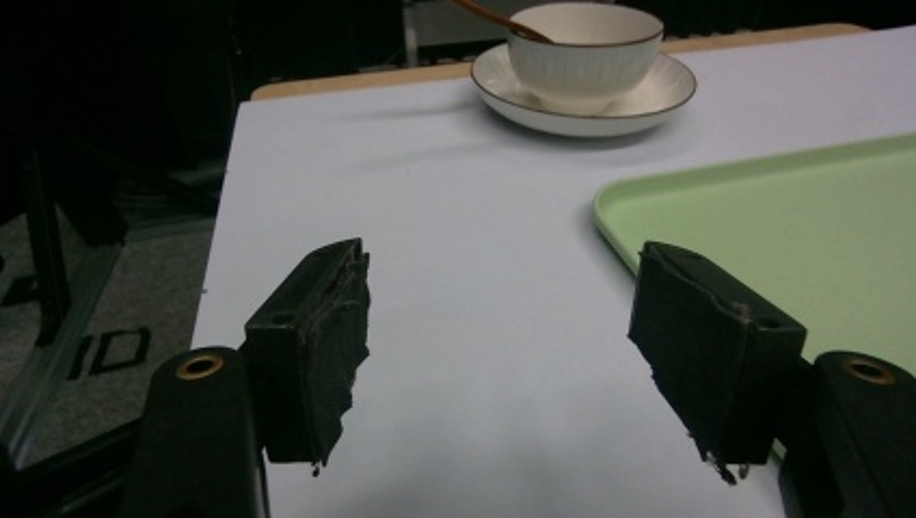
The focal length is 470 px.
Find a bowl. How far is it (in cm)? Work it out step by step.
Position in the image: (580, 70)
Edges: (510, 58), (655, 58)
Apparent span = 655 - 510 = 145 px
Actual span ≈ 10.4 cm
Distance = focal length * actual span / apparent span = 470 * 10.4 / 145 = 33.7 cm
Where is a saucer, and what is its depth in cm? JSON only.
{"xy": [638, 117], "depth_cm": 32.6}
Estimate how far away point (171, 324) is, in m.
1.060
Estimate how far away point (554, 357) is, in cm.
21.2
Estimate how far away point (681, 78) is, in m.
0.382
